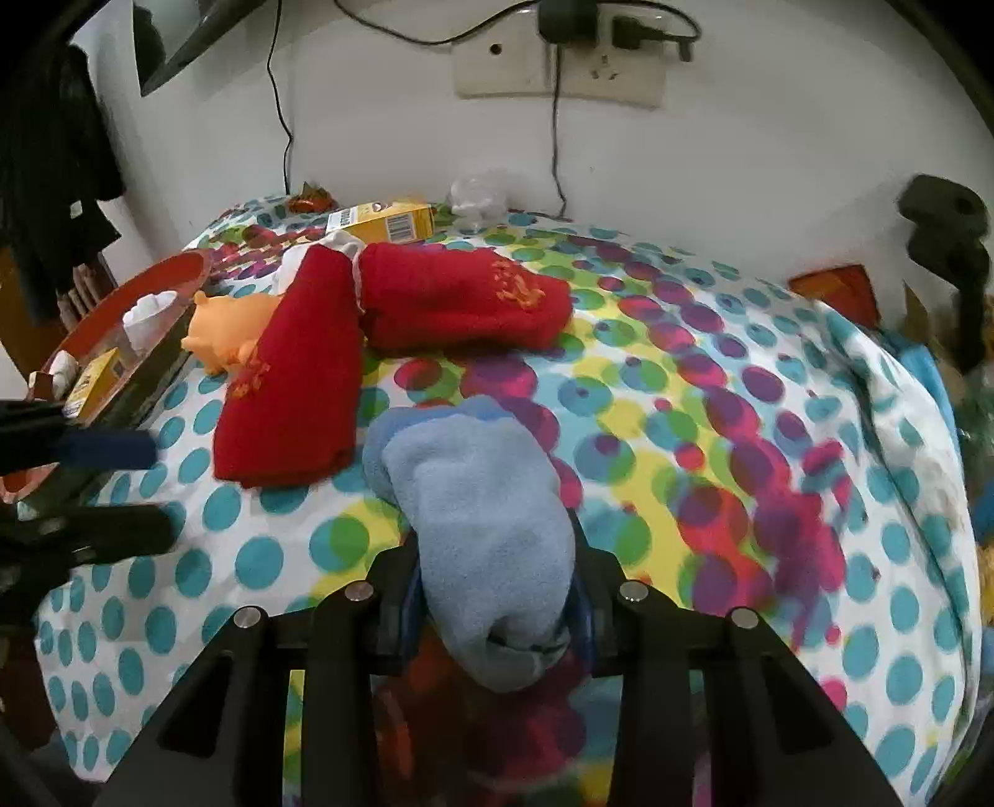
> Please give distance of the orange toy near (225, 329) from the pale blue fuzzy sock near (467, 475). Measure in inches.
6.4
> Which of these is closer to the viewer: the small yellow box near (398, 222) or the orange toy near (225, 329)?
orange toy
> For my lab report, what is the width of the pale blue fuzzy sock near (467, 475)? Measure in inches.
1.5
